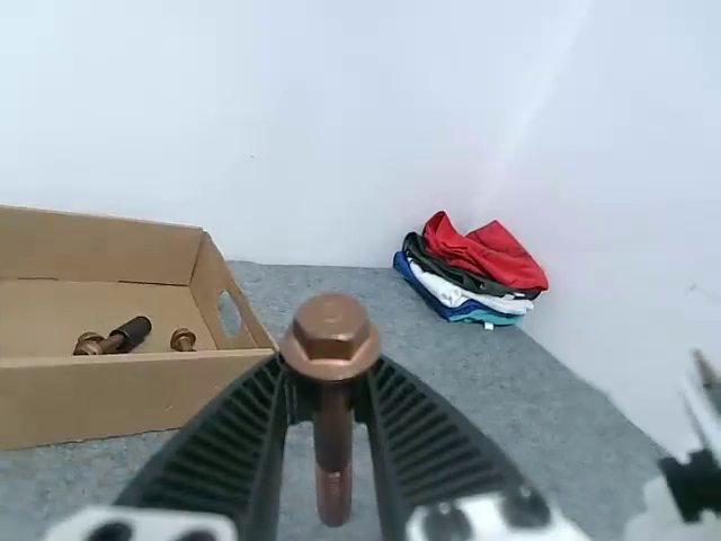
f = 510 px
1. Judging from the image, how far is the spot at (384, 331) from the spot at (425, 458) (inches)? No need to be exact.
Approx. 20 inches.
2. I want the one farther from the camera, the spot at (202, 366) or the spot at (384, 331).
The spot at (384, 331).
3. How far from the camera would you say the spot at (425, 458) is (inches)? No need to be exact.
Approx. 4 inches.
